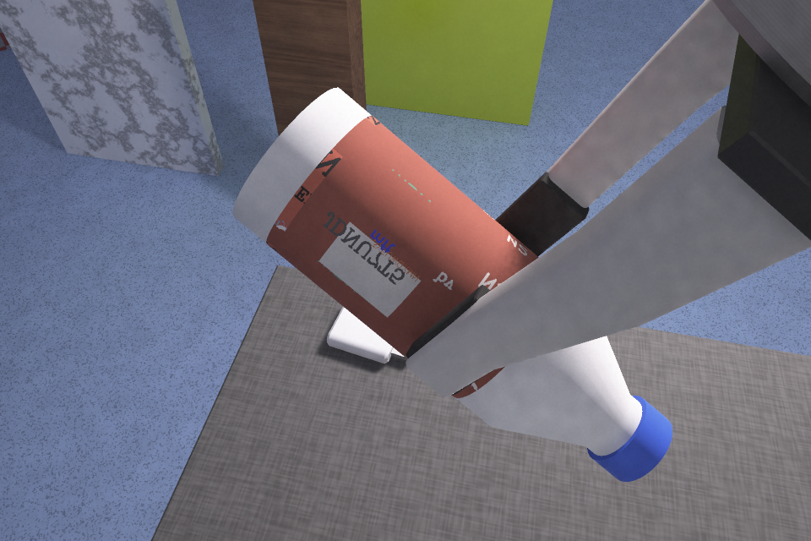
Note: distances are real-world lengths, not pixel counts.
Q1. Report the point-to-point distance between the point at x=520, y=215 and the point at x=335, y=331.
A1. about 9.4 inches

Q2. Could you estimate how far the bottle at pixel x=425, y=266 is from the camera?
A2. about 7.7 inches

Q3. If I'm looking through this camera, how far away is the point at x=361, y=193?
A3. about 7.6 inches

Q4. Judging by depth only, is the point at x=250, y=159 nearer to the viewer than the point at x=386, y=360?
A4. no

